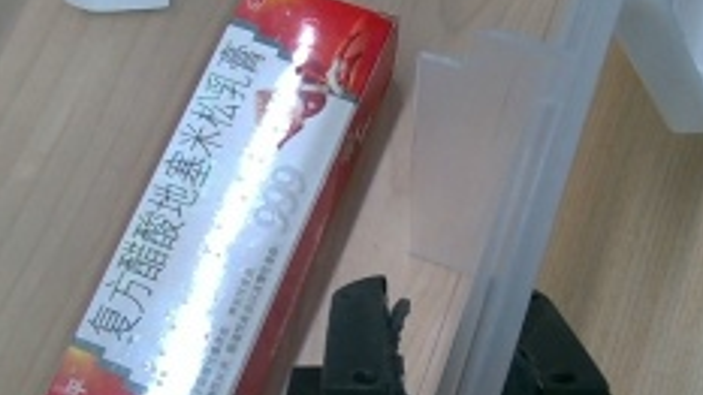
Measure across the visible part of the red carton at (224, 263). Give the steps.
Real size ~ 4.3 cm
Endpoints: (130, 218), (296, 298)
Size in pixels = sqrt((296 - 130)**2 + (298 - 218)**2) = 184 px
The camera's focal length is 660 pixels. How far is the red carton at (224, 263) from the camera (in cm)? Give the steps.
Distance from the camera = focal length * real size / size in pixels = 660 * 4.3 / 184 = 15.4 cm
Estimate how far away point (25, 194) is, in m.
0.186
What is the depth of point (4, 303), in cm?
17.8
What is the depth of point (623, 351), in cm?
17.1
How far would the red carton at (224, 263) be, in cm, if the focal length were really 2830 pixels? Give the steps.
Distance from the camera = focal length * real size / size in pixels = 2830 * 4.3 / 184 = 66.1 cm
